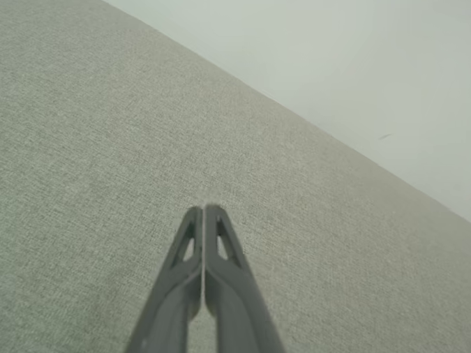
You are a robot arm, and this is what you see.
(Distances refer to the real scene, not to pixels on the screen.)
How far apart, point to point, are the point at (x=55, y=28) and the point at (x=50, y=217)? 0.218 metres
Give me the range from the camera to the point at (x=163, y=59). 0.361 metres
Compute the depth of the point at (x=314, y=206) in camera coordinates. 0.285 metres
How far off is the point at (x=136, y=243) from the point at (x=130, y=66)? 0.194 metres
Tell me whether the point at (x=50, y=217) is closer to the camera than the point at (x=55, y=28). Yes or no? yes
